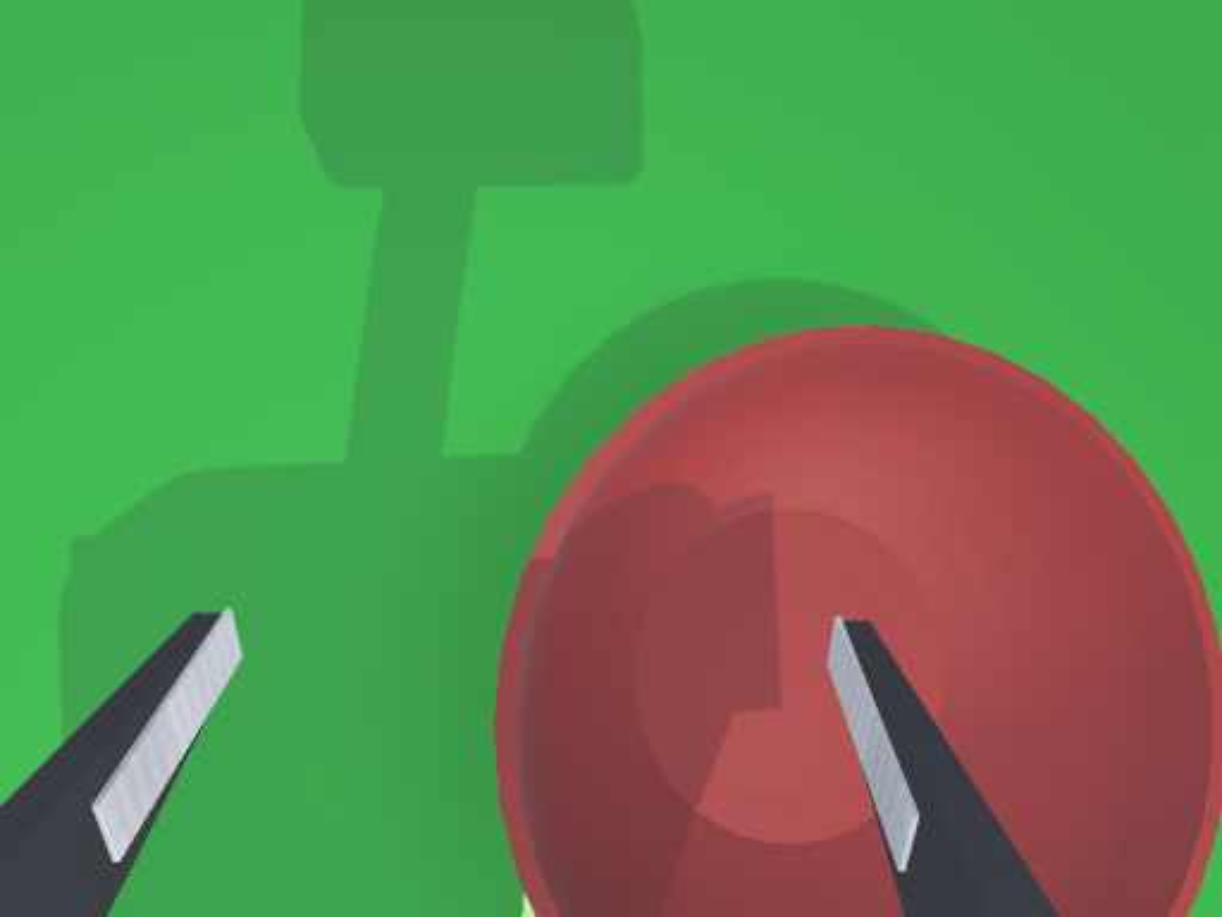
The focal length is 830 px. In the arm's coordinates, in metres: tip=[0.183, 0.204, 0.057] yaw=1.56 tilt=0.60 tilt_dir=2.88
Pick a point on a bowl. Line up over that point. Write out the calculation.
Bowl: pixel (900, 528)
Where the gripper would land if it went straight down: (531, 632)
Error right in the image ≈ 0.075 m
Error up in the image ≈ 0.017 m
Image right, in the arm's axes = (cos(yaw), sin(yaw)) = (cos(1.56), sin(1.56)) = (0.011, 1.000)
Image up, in the arm's axes = (-sin(yaw), cos(yaw)) = (-1.000, 0.011)
Move = error right * image right + error up * image up = 0.075 * (0.011, 1.000) + 0.017 * (-1.000, 0.011) = (-0.016, 0.075) m
New position = tip + move = (0.183, 0.204) + (-0.016, 0.075) = (0.167, 0.279) m
Length of the move = sqrt((-0.016)^2 + 0.075^2) = 0.077 m
Lined up before the move (within 0.02 m)? 0.077 >= 0.02, so no
